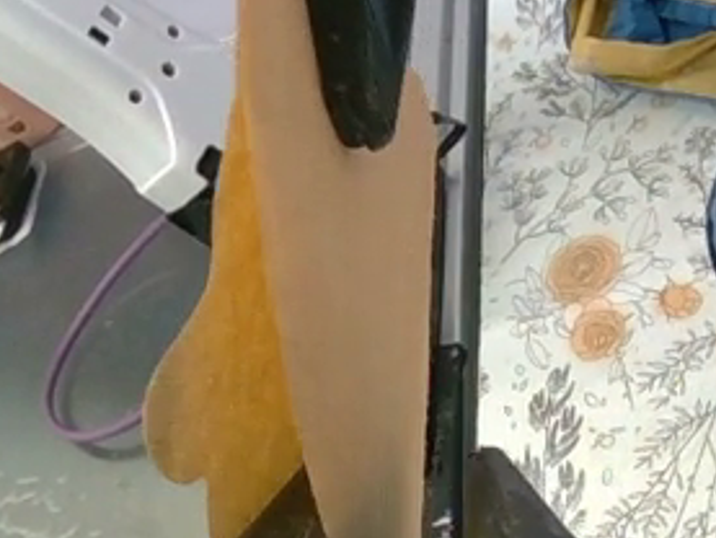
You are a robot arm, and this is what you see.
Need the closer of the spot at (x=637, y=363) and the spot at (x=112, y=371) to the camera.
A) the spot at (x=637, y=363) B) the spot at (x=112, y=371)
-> A)
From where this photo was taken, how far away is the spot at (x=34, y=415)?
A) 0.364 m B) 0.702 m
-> B)
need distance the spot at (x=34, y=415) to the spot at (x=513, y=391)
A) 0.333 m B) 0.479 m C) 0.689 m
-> A)
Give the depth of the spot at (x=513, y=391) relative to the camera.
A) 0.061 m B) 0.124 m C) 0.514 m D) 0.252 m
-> C)
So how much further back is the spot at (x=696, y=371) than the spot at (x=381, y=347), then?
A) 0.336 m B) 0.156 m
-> A)
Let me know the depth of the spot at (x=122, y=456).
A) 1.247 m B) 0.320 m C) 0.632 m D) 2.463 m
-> C)
